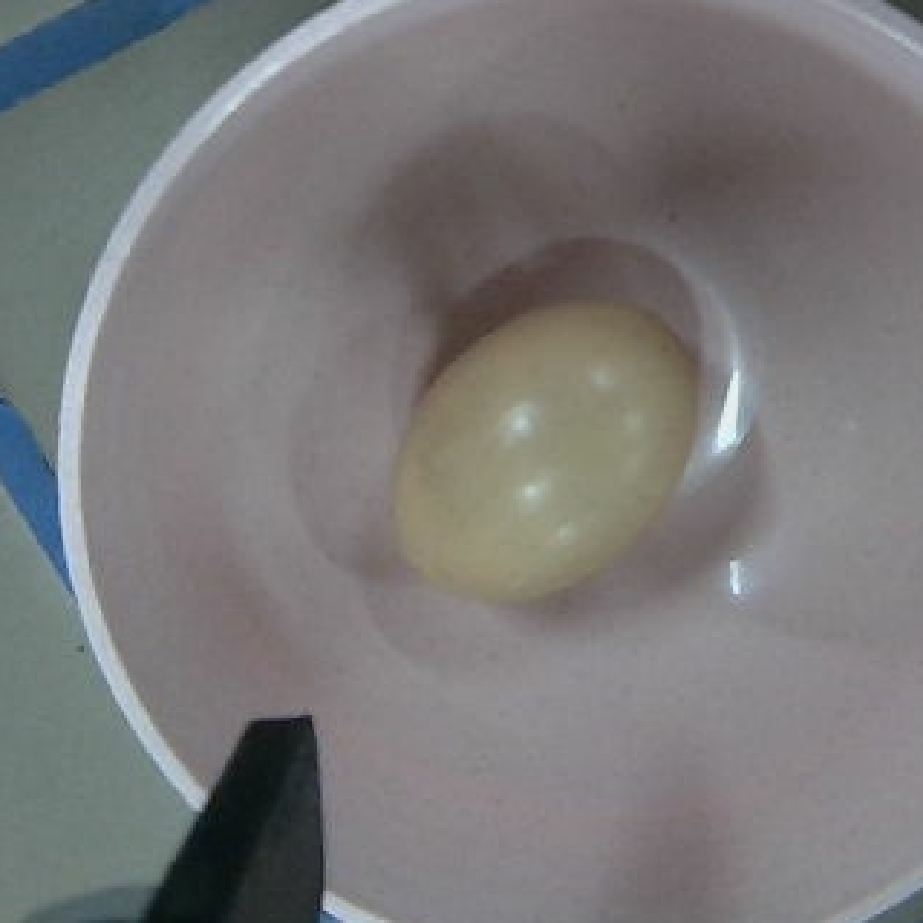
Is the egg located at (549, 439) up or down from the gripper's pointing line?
up
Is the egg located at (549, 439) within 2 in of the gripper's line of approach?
Yes
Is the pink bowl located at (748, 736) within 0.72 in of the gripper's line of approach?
No
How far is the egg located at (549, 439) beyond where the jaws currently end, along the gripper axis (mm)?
55
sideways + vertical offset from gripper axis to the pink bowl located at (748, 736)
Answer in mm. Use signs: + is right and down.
[12, 26]
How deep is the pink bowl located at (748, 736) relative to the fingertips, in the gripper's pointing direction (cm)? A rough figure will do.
6
